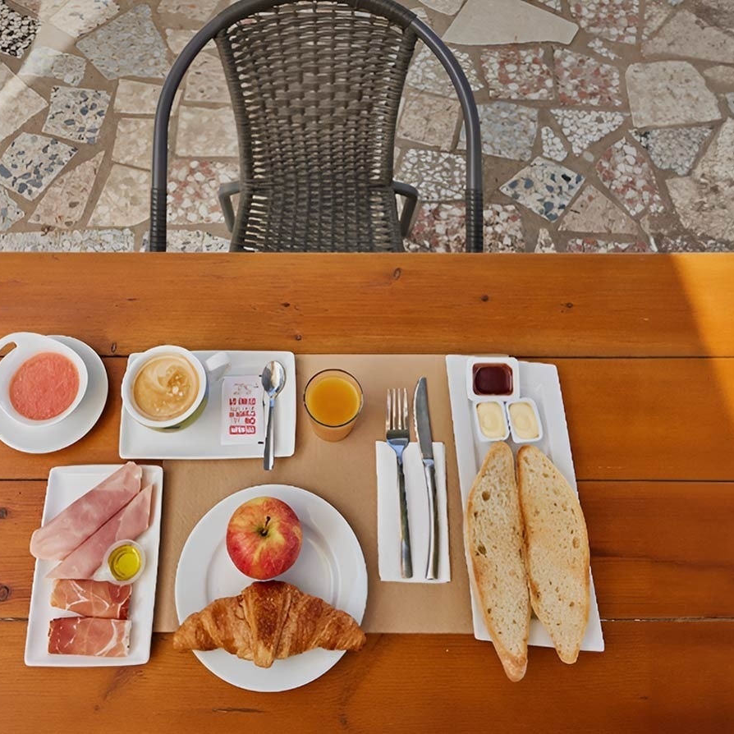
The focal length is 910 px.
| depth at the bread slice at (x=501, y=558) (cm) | 94 |
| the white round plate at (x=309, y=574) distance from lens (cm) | 95 |
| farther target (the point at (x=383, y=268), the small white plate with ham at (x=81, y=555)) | point at (x=383, y=268) |
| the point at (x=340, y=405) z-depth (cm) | 102 |
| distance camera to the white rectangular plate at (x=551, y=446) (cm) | 101 |
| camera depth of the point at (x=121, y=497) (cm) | 97 |
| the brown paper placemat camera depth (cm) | 99 |
